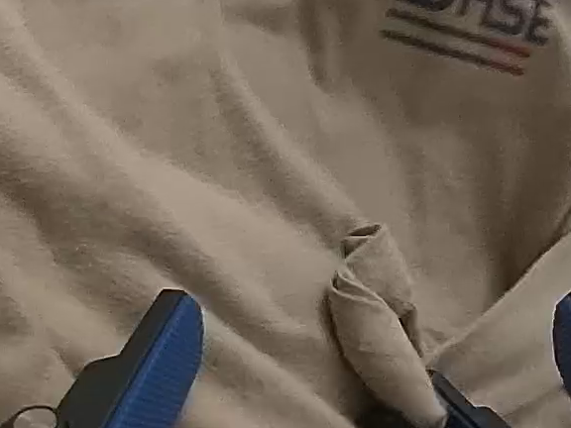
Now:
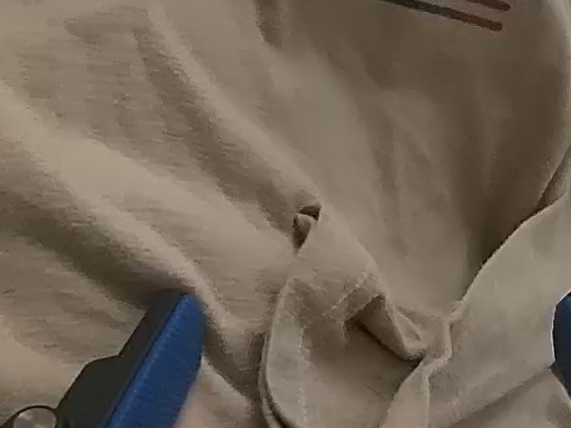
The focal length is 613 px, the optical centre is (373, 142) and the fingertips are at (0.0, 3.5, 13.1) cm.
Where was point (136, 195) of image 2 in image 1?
[213, 215]
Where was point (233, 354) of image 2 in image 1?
[292, 356]
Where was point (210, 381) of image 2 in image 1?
[272, 373]
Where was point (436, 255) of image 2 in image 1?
[461, 275]
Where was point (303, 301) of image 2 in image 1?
[348, 313]
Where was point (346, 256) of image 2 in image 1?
[387, 270]
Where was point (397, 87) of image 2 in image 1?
[428, 126]
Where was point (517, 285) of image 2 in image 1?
[536, 309]
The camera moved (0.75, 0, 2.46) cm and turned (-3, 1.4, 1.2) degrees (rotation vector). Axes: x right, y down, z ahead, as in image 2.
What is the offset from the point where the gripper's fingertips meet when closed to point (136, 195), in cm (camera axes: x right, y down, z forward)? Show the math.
In image 1: (213, 215)
Lens distortion: too large to triangulate
Estimated depth ≈ 12.2 cm
Right of the camera ≈ -5.0 cm
Down from the camera ≈ 1.1 cm
From the fingertips = (right, down, depth) - fingertips = (-5.0, 1.1, 12.2) - (0.0, 3.5, 13.1) = (-5.0, -2.4, -0.9) cm
Between the fingers? no
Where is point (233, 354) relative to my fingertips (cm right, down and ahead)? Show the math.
In image 1: (292, 356)
Lens distortion: too large to triangulate
Estimated depth ≈ 12.1 cm
Right of the camera ≈ -2.9 cm
Down from the camera ≈ 4.5 cm
From the fingertips = (right, down, depth) - fingertips = (-2.9, 4.5, 12.1) - (0.0, 3.5, 13.1) = (-2.9, 1.0, -1.0) cm
Between the fingers? maybe
